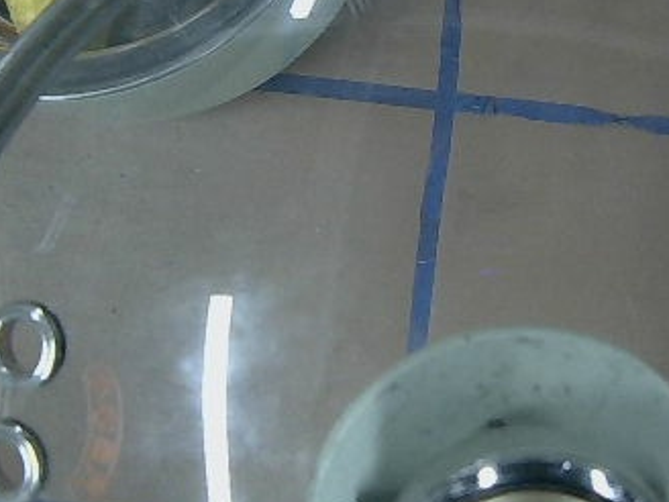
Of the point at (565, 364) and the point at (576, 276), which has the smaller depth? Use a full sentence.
In the comparison between the point at (565, 364) and the point at (576, 276), the closer to the camera is the point at (565, 364).
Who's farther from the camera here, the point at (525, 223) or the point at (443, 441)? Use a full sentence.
Between the point at (443, 441) and the point at (525, 223), the one that lies farther from the camera is the point at (525, 223).
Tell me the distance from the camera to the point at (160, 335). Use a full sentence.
Judging by eye, the point at (160, 335) is 504 mm from the camera.
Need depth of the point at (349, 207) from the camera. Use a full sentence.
The point at (349, 207) appears at a camera distance of 490 mm.
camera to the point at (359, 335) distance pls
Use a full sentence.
The range from the camera to the point at (359, 335) is 497 mm.
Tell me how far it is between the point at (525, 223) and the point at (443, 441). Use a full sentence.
Taking depth into account, the point at (525, 223) and the point at (443, 441) are 349 mm apart.
